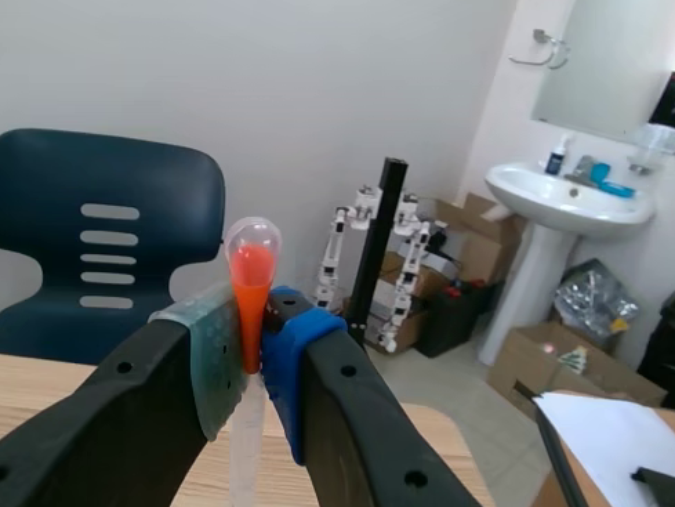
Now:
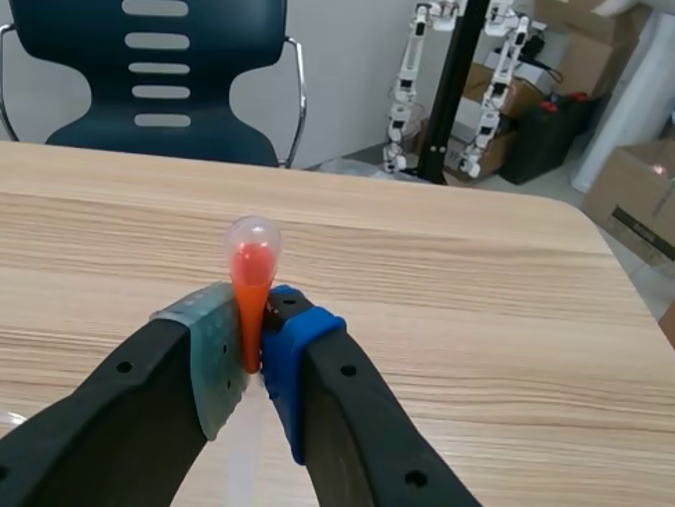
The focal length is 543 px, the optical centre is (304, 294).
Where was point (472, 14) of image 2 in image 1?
[383, 217]
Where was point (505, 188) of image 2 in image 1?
[420, 361]
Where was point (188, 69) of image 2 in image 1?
[134, 261]
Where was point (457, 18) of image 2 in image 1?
[371, 220]
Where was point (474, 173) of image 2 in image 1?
[390, 348]
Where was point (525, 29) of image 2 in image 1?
[427, 231]
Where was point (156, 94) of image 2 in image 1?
[103, 280]
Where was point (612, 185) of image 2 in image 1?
[510, 361]
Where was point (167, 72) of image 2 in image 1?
[115, 262]
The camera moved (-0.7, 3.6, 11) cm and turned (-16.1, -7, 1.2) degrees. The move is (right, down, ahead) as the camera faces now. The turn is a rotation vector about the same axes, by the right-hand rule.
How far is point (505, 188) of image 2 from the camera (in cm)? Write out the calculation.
Match in image 1: (420, 361)
Lens distortion: small
Corrected for the turn = (420, 361) rotated by (16.1, 7, -1.2) degrees = (493, 204)
Parallax in y = 204 - 188 = 16 px
Pixels from centre = 204 - 294 = -90 px
Depth = (focal length * move down - pixels from centre * move ahead) / parallax = (543 * 3.6 - (-90) * 11) / 16 = (1954.8 - (-990)) / 16 = 2944.8 / 16 = 184.1 cm
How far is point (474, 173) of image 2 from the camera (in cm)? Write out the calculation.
Match in image 1: (390, 348)
Lens distortion: small
Corrected for the turn = (390, 348) rotated by (16.1, 7, -1.2) degrees = (461, 191)
Parallax in y = 191 - 173 = 18 px
Pixels from centre = 191 - 294 = -103 px
Depth = (focal length * move down - pixels from centre * move ahead) / parallax = (543 * 3.6 - (-103) * 11) / 18 = (1954.8 - (-1133)) / 18 = 3087.8 / 18 = 171.5 cm
